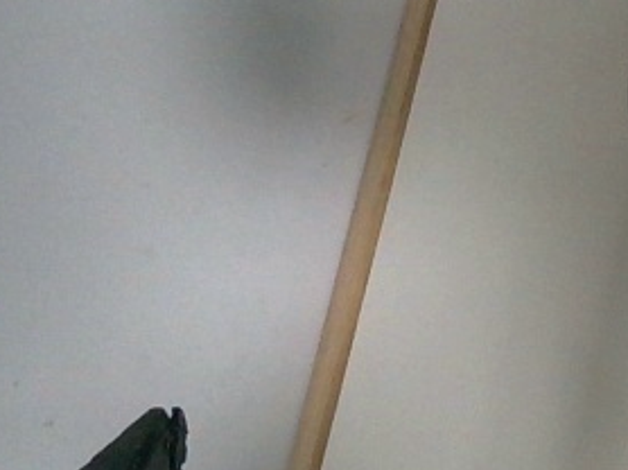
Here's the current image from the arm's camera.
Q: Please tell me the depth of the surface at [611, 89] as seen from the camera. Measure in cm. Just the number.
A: 18
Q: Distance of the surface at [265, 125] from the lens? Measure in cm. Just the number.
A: 25
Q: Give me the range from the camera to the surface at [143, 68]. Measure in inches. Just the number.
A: 9
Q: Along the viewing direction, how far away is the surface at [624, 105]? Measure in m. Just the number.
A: 0.18
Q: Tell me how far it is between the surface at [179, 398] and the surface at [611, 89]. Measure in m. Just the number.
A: 0.14
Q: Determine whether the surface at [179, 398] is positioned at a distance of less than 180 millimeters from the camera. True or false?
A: False.
